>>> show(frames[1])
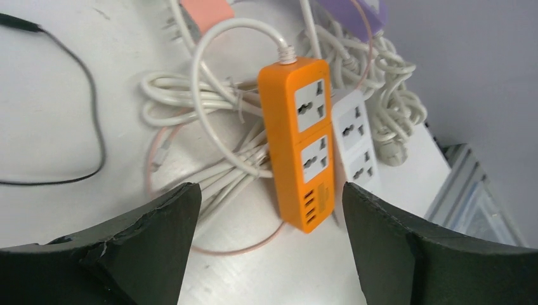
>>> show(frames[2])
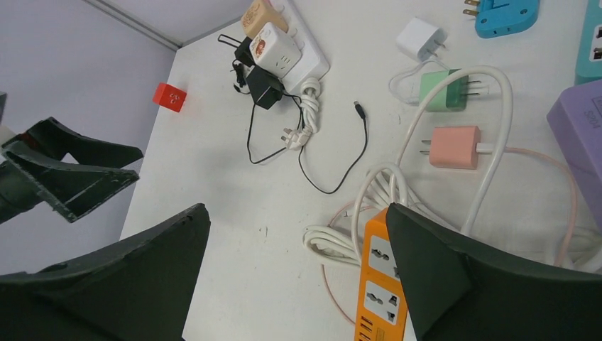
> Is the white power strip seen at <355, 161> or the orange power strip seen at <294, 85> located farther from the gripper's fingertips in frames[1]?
white power strip
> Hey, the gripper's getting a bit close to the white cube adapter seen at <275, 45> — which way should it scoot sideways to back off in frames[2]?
right
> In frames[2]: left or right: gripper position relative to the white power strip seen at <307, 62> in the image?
left
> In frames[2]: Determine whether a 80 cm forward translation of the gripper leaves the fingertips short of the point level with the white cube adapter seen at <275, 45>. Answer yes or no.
no
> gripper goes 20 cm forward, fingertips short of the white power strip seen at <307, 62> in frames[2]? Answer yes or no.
yes
